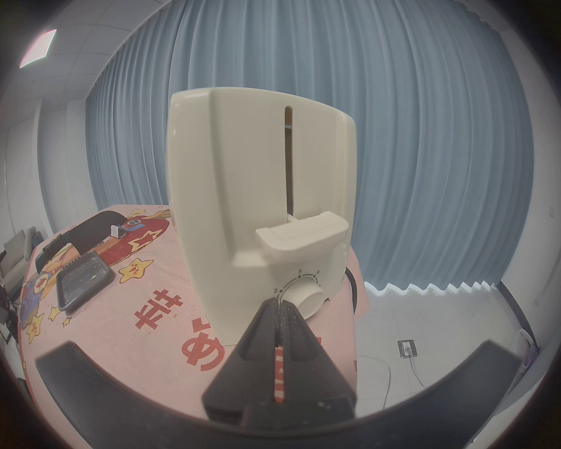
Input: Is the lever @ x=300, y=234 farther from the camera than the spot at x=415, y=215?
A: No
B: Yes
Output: A
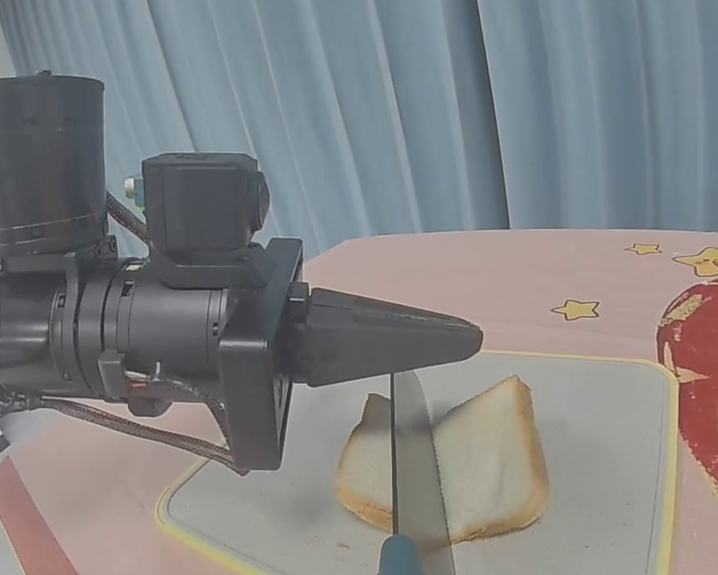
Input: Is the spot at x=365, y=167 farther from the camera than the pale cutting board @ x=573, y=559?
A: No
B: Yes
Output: B
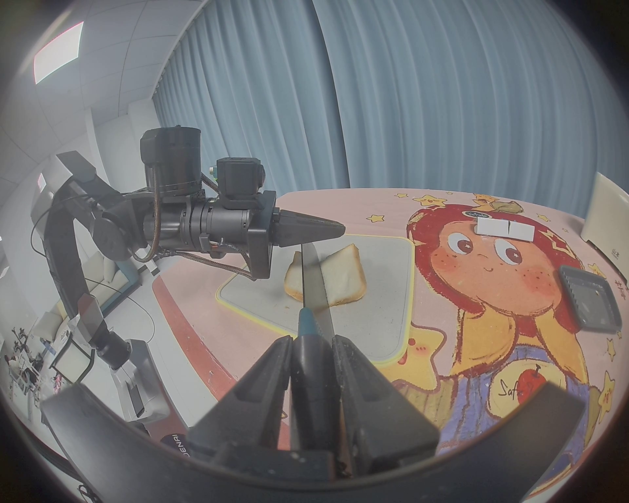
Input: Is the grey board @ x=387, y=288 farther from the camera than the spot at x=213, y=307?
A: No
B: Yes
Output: A
